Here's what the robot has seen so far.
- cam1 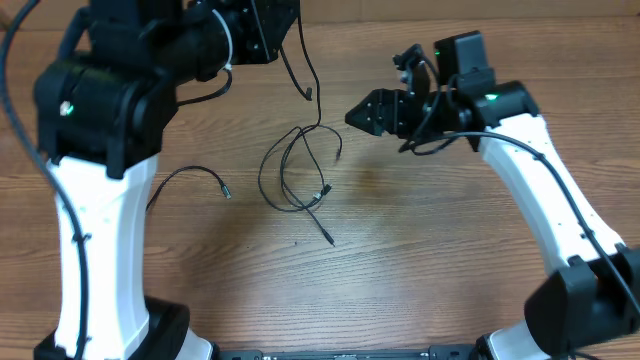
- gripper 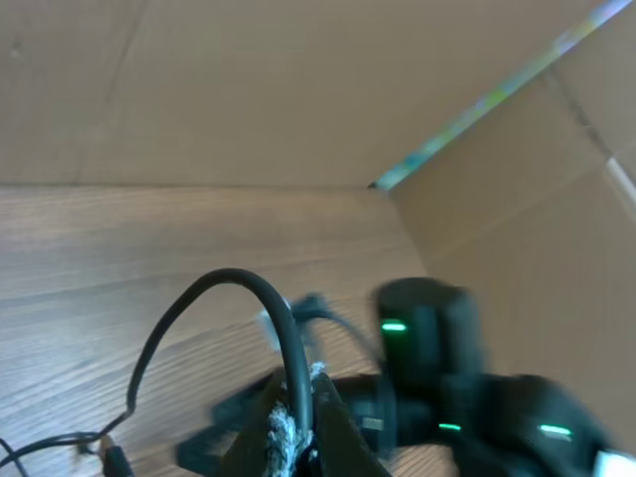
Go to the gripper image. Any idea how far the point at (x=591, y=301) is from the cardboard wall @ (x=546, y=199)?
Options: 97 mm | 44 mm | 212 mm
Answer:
212 mm
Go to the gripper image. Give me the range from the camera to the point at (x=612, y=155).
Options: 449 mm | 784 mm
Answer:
784 mm
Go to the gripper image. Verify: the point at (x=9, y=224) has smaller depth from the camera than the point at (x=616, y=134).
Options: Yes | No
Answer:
Yes
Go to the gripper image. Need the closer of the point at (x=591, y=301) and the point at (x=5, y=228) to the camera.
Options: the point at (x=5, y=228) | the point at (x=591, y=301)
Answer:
the point at (x=5, y=228)
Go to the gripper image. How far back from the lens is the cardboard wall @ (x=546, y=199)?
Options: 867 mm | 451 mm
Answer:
867 mm
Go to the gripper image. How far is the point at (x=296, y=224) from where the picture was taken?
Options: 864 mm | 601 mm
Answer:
864 mm
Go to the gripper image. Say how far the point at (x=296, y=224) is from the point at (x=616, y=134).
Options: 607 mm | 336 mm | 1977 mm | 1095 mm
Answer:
607 mm
